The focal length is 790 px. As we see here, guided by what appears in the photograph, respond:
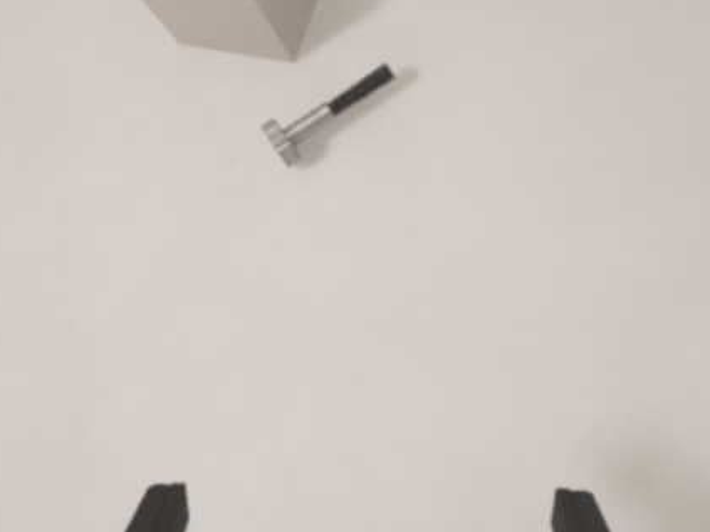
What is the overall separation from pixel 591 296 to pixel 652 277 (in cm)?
1.6

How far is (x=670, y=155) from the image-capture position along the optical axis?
0.20m

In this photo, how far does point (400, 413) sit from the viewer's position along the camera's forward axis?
7.99 inches

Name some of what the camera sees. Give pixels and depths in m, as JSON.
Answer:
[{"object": "bolt", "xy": [323, 114], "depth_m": 0.223}]

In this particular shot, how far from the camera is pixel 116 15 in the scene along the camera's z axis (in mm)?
266

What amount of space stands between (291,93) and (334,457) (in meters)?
0.11

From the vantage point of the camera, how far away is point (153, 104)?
252mm

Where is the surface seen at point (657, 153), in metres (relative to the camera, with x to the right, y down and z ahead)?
(0.080, -0.030, 0.205)

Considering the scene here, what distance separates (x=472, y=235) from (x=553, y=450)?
0.06 m

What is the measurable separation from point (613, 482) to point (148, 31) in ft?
0.65

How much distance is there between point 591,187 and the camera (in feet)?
0.68

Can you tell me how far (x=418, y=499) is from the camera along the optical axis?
7.71 inches

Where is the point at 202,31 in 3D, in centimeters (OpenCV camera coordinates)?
(-4.6, -7.1, 24.1)

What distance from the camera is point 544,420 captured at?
0.19 metres

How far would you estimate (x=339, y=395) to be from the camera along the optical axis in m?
0.21
